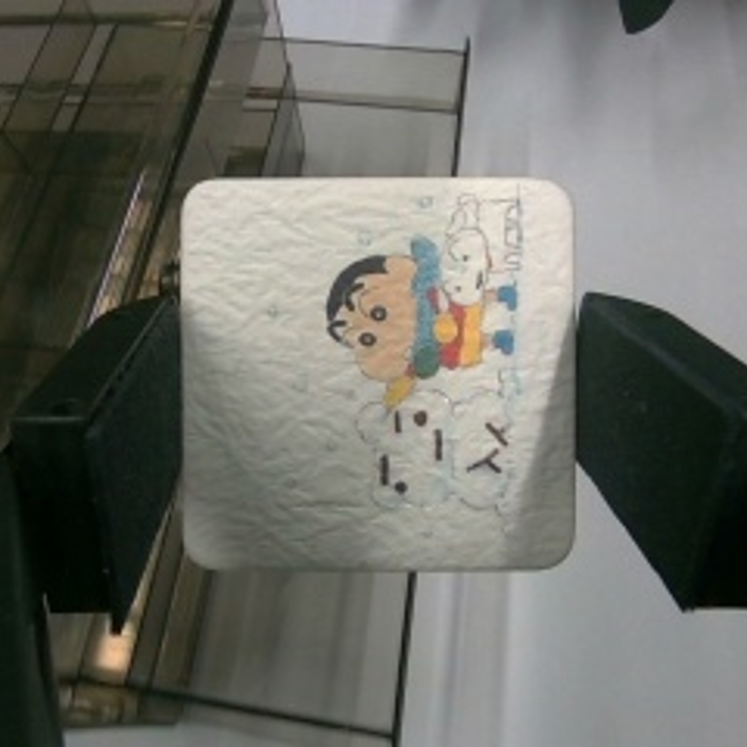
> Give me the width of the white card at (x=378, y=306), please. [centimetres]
Somewhere near 5.6 cm.
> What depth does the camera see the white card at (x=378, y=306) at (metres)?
That's 0.097 m.
